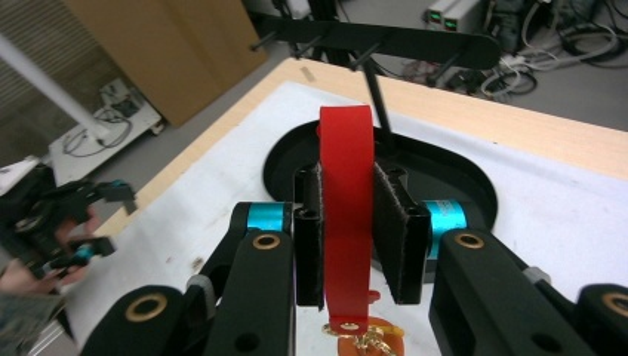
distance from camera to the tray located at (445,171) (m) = 0.4
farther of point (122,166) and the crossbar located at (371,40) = point (122,166)
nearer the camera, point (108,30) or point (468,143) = point (468,143)
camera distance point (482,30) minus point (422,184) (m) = 0.9
